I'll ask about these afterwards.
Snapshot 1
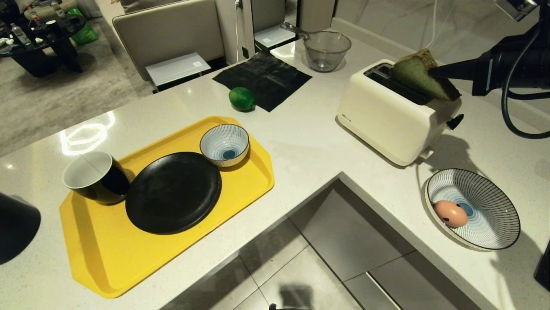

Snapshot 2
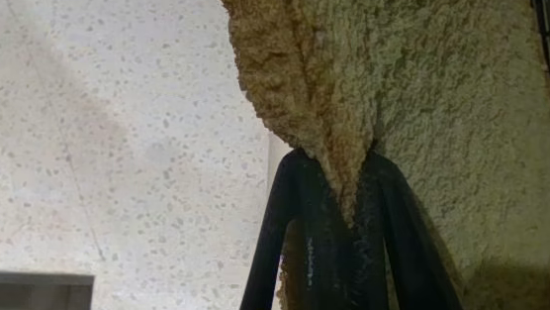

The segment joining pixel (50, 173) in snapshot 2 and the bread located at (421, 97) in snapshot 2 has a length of 294 mm.
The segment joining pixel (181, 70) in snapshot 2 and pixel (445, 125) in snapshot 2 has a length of 283 mm.
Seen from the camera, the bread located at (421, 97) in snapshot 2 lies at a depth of 141 mm.
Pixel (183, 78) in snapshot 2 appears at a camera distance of 404 mm.
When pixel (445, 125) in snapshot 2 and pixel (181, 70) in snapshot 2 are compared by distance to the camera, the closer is pixel (445, 125) in snapshot 2.
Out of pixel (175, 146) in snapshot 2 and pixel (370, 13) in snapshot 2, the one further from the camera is pixel (175, 146) in snapshot 2.
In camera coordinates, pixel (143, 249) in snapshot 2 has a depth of 363 mm.
